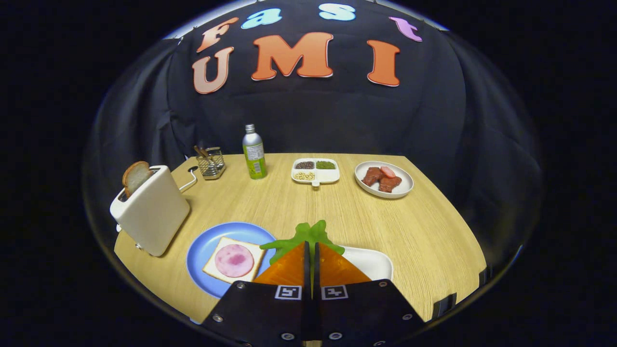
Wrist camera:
Query: Farther one, the wooden table at (289, 206) or the white tray at (373, 263)?
a) the white tray
b) the wooden table
Result: b)
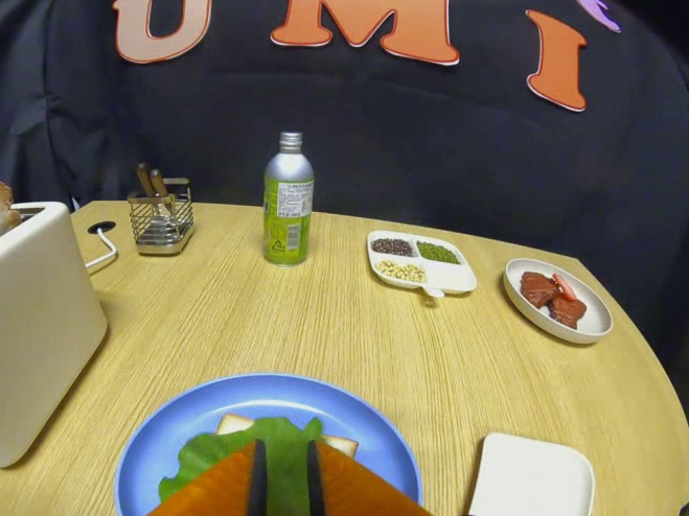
Query: Farther one, the wooden counter at (257, 334) or the white divided dish at (421, 263)?
a) the wooden counter
b) the white divided dish
Result: b)
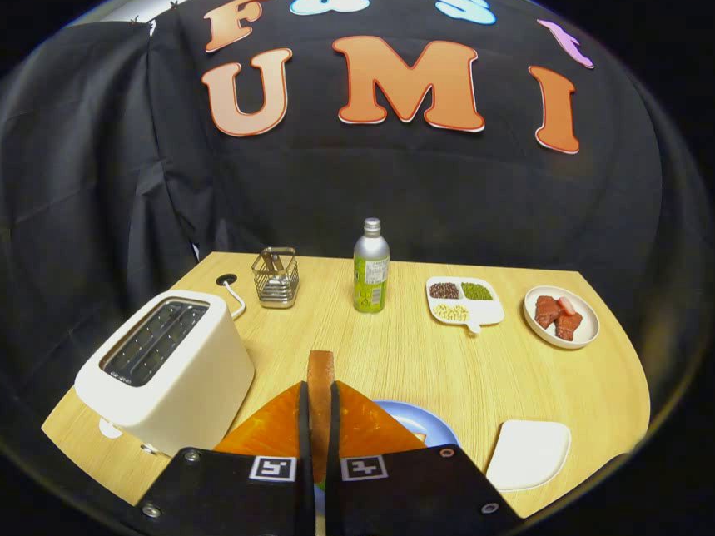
Query: Farther one, point (449, 148) or the blue plate at (428, 425)?
a) the blue plate at (428, 425)
b) point (449, 148)
Result: b)
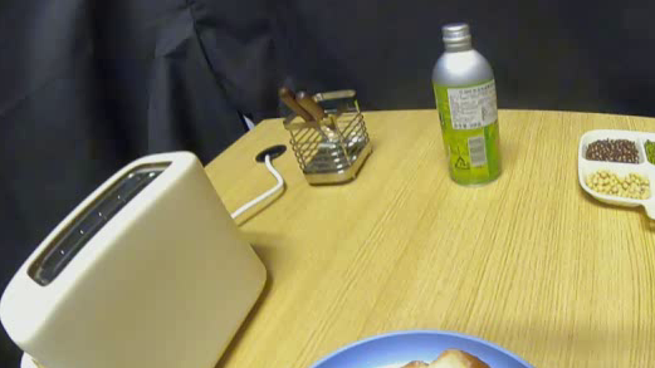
Query: Farther one, the white toaster at (131, 294) or the green bottle at (467, 112)?
a) the white toaster
b) the green bottle
Result: b)
